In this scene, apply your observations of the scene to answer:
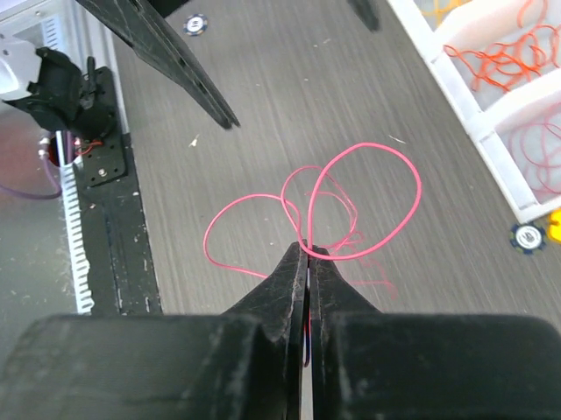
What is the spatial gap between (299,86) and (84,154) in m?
0.353

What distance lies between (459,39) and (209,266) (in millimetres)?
435

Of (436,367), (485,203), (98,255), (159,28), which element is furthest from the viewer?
(98,255)

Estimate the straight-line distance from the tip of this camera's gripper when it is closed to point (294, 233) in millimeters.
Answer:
352

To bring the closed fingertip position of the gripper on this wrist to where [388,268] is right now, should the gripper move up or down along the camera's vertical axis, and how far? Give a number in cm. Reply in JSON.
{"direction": "down", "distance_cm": 5.4}

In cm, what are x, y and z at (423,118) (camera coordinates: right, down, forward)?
(19.0, -12.1, 48.5)

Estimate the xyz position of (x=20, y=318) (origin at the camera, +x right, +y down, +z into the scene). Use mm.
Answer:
(-381, 160, 592)

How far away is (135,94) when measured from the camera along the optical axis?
630 mm

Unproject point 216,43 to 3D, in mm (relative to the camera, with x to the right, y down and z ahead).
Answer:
(-99, -263, 608)

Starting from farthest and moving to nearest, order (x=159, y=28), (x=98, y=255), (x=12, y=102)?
(x=98, y=255) → (x=12, y=102) → (x=159, y=28)

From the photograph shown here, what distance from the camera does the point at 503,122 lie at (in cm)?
40.9

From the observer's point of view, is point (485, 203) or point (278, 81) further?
point (278, 81)

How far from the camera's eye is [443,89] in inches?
18.04

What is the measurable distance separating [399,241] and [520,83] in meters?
0.254

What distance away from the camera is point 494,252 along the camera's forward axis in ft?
1.393

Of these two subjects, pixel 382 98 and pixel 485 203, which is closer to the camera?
pixel 485 203

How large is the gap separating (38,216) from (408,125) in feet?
1.892

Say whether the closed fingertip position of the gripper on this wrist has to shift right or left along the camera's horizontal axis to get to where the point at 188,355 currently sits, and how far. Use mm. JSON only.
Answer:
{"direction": "left", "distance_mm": 19}

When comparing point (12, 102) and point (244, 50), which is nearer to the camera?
point (12, 102)

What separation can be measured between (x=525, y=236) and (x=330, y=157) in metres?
0.258

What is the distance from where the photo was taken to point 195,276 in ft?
1.736

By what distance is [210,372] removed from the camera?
3.2cm

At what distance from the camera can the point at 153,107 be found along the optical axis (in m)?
0.614

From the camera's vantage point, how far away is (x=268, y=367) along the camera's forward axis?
0.158 feet

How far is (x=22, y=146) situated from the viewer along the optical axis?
0.669 meters

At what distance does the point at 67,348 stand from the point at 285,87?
1.821ft

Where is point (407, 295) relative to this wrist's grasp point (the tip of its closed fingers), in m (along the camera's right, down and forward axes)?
(0.142, 0.086, 0.294)
